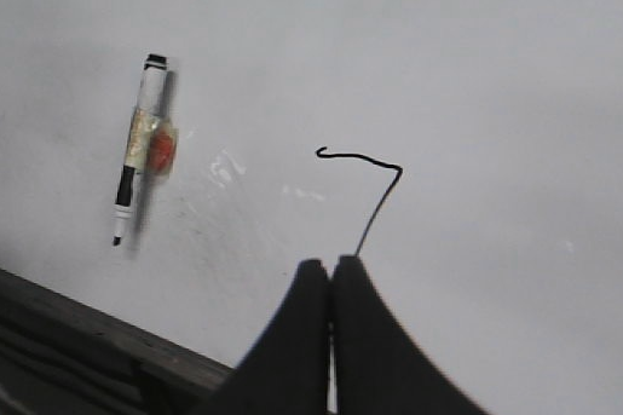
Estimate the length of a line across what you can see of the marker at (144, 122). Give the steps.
Real span: about 13.5 cm
Edge pixels: (117, 244), (160, 55)
Span in pixels = sqrt((160 - 117)^2 + (244 - 55)^2) = 194 px
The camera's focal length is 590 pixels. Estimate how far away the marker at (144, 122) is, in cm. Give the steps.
Distance from the camera = focal length * real span / span in pixels = 590 * 13.5 / 194 = 41.1 cm
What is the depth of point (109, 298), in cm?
44.1
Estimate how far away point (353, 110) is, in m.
0.368
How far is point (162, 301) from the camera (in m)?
0.418
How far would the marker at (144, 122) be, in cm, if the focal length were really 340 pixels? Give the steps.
Distance from the camera = focal length * real span / span in pixels = 340 * 13.5 / 194 = 23.7 cm
